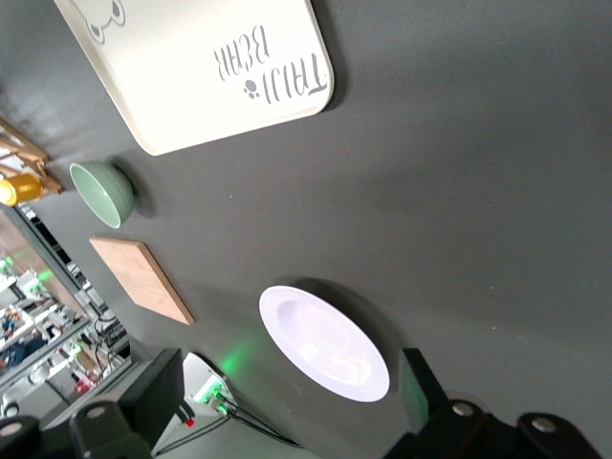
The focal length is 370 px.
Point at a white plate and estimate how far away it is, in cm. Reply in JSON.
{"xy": [313, 334], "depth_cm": 57.1}
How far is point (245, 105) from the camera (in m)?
0.39
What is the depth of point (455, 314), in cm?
38.3
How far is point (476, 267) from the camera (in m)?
0.34
